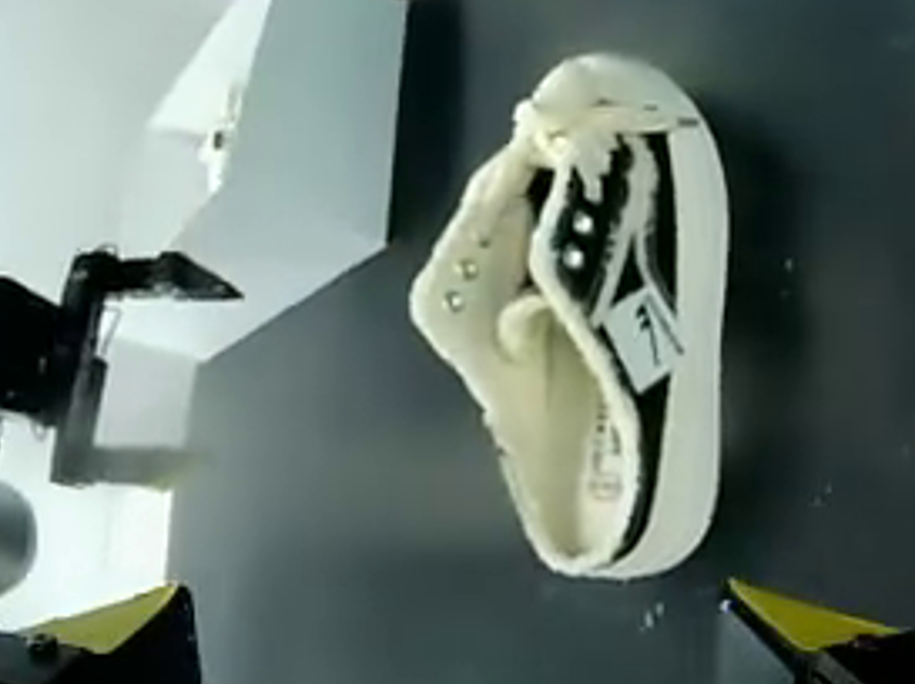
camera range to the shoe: 261 millimeters
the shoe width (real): 138 millimeters
